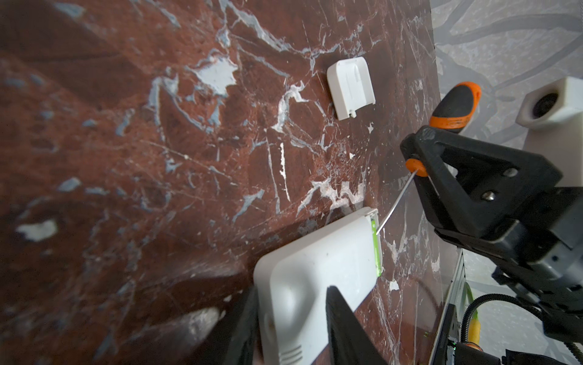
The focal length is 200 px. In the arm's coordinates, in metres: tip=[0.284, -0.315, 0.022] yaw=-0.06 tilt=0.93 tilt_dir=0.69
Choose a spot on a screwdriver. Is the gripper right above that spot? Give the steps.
Screwdriver: at (452, 114)
Spot straight below the gripper: (288, 300)
Offset right in the picture ≈ 0.129 m
Offset up in the picture ≈ 0.106 m
Picture right, in the arm's axes = (cos(yaw), sin(yaw)) = (cos(-0.06), sin(-0.06)) = (0.998, -0.060)
Picture up, in the arm's axes = (-sin(yaw), cos(yaw)) = (0.060, 0.998)
Move = offset right × picture right + offset up × picture up = 0.129 × (0.998, -0.060) + 0.106 × (0.060, 0.998) = (0.135, 0.098) m
Goal = tip + move = (0.284, -0.315) + (0.135, 0.098) = (0.419, -0.217) m
Length of the move = √(0.135² + 0.098²) = 0.167 m
Lined up (within 0.02 m)? 0.167 ≥ 0.02, so no
